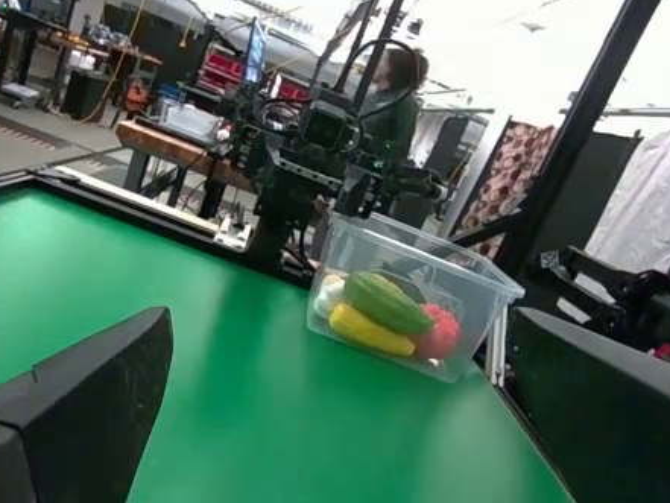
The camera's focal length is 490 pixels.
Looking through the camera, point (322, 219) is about 0.77m away.
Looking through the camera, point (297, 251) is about 0.80m away.
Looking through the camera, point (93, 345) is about 0.08m away.
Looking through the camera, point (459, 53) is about 5.30m away.
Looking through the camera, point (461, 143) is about 5.21m away.
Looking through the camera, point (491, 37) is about 5.19m away.
